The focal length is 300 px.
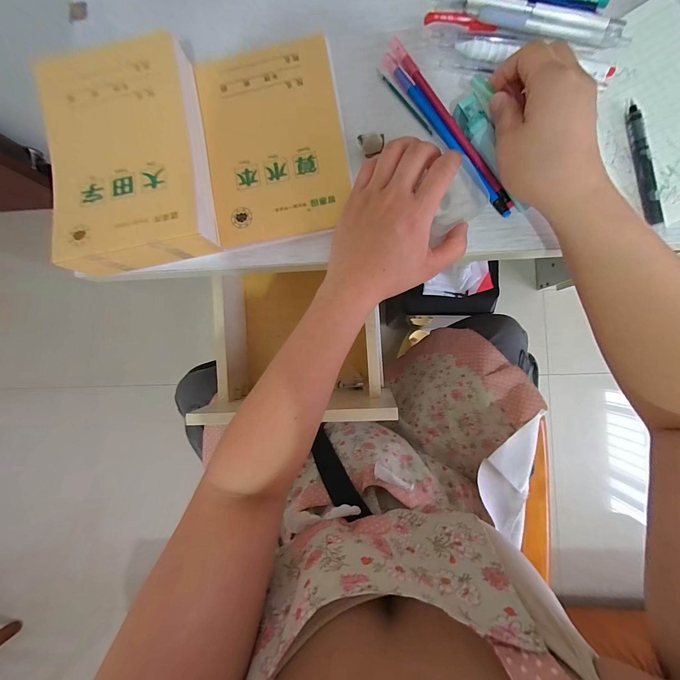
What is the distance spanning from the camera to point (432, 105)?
0.900 feet

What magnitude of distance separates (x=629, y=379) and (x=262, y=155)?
0.371 metres

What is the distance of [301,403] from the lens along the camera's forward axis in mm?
247

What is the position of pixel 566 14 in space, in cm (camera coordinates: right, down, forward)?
(19.5, -28.0, 25.5)

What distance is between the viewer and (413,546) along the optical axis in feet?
0.838

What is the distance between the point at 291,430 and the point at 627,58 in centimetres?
44.0

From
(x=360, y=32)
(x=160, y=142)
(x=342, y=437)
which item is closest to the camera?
(x=160, y=142)

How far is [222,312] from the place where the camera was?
0.476m

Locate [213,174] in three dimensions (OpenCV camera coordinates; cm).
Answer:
(-11.9, -15.6, 27.9)

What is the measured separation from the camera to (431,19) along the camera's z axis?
0.896 ft

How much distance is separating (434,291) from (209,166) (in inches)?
16.83

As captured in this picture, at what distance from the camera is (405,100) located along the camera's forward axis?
0.278m

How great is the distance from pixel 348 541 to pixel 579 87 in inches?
14.11

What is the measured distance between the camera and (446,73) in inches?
10.94

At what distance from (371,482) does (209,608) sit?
212 mm

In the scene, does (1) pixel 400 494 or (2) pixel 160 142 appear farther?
(1) pixel 400 494

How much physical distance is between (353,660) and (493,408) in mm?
377

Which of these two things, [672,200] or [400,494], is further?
[400,494]

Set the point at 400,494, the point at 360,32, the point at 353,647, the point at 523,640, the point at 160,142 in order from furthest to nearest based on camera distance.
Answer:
1. the point at 400,494
2. the point at 360,32
3. the point at 160,142
4. the point at 353,647
5. the point at 523,640

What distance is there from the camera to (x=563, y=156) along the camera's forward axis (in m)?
0.198

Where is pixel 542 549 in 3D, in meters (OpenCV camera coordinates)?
(0.377, 0.390, 0.552)

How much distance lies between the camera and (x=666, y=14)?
0.848ft

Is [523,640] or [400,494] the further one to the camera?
[400,494]
